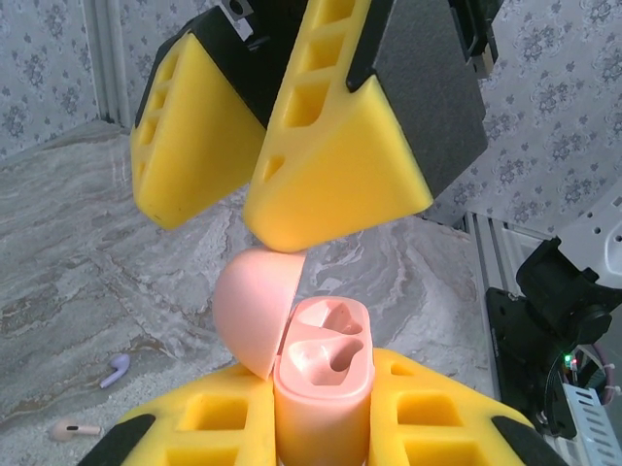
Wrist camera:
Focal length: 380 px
How far back from the lens is the purple earbud at (115, 370), in cm? Round it.
Answer: Depth: 34 cm.
Which is more close to camera, the pale pink earbud at (77, 428) or pixel (271, 20)?
Answer: Pixel (271, 20) sits closer.
From where this photo was taken, how far away is pixel (430, 343), in cm? Round it.
Answer: Its depth is about 45 cm.
What is the distance between the camera and the charging case at (324, 388), in cm? Round it.
Answer: Approximately 7 cm.
Find the distance between the hinged lid at (255, 310) and the camera. Give it in cm. Round it.
Answer: That's 7 cm.
